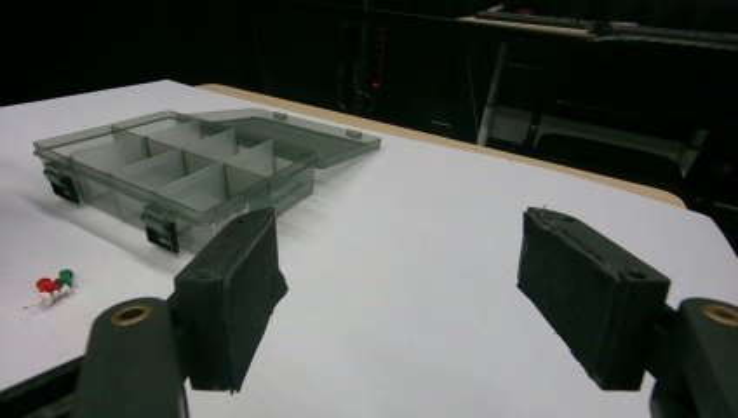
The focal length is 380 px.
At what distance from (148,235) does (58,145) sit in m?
0.137

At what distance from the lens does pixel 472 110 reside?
1.701m

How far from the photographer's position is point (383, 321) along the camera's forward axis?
230mm

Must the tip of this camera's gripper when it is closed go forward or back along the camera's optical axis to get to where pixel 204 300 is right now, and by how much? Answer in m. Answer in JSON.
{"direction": "back", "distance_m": 0.044}

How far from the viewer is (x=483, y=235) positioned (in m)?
0.316

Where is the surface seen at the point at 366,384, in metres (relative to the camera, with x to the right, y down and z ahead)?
(-0.001, 0.089, 0.193)

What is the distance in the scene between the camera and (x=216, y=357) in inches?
2.77

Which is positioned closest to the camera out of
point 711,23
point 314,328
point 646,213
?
point 314,328

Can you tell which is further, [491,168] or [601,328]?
[491,168]

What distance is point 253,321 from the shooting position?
0.269ft

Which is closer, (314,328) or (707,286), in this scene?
(314,328)

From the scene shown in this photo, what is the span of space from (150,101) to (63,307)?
0.421 metres

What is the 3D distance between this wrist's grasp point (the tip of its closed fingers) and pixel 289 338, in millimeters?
131

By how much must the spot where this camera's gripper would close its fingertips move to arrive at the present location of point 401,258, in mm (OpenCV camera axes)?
(16, 28, 171)

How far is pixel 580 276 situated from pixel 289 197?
0.880ft

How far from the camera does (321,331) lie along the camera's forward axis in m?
0.220

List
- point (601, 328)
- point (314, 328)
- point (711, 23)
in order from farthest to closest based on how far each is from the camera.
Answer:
point (711, 23), point (314, 328), point (601, 328)

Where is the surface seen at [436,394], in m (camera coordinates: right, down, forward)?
(0.035, 0.094, 0.191)

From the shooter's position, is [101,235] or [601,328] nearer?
[601,328]

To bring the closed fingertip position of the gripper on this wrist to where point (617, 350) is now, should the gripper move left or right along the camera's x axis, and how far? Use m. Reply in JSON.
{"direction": "right", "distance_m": 0.038}

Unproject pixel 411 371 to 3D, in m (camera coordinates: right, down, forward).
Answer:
(0.024, 0.086, 0.201)

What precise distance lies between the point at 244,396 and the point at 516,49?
1.627 meters

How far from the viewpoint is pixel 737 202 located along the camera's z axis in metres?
1.066

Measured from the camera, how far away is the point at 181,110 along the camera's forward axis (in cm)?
53.3

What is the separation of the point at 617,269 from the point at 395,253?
0.726ft

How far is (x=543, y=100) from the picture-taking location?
3.225 ft
